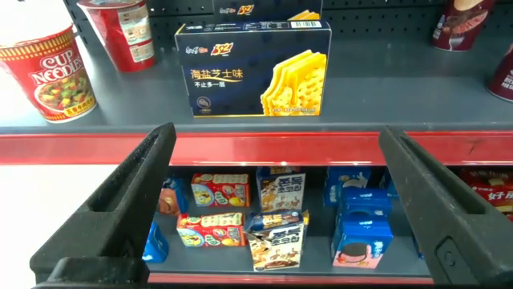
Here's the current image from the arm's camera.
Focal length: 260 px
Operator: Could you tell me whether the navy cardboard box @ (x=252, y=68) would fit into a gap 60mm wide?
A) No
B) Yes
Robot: A
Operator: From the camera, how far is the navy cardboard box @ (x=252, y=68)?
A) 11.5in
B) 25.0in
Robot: A
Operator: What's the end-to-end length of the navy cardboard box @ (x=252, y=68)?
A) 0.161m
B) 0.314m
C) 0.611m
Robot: A
